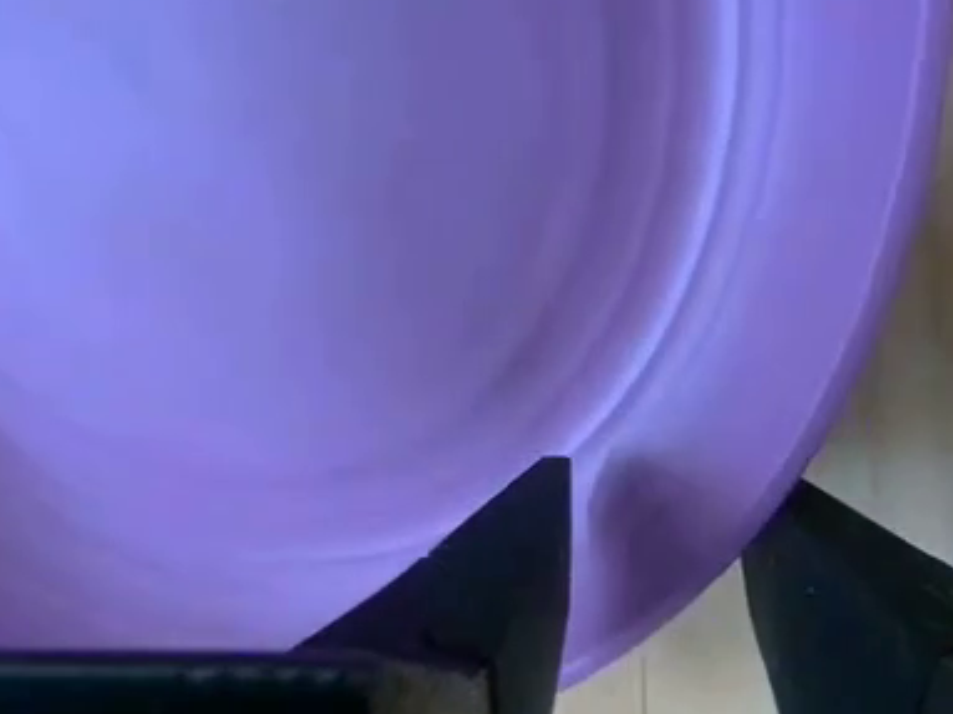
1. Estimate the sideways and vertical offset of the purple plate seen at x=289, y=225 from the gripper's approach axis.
52 mm to the left and 34 mm up
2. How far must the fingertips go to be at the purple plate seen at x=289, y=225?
64 mm
